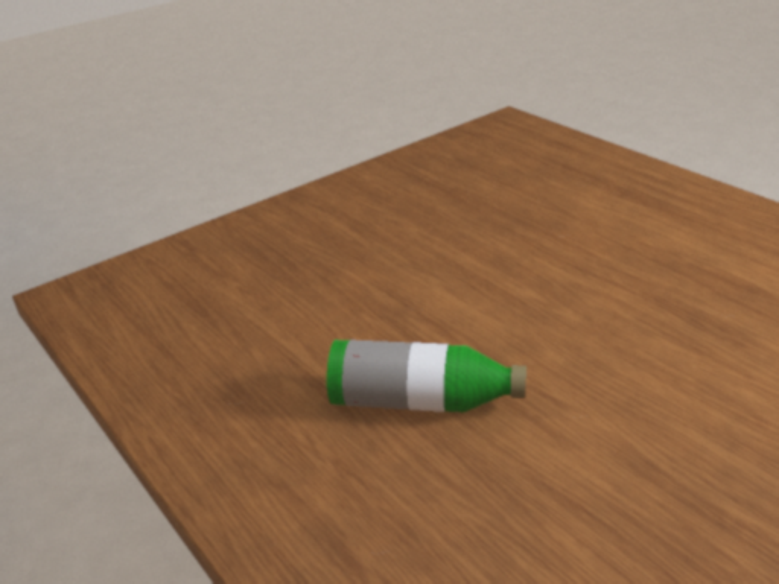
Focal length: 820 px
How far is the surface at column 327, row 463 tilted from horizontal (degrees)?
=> 0
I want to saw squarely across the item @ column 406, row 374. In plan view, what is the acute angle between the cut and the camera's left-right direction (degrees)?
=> 79
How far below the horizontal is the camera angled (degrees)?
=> 34
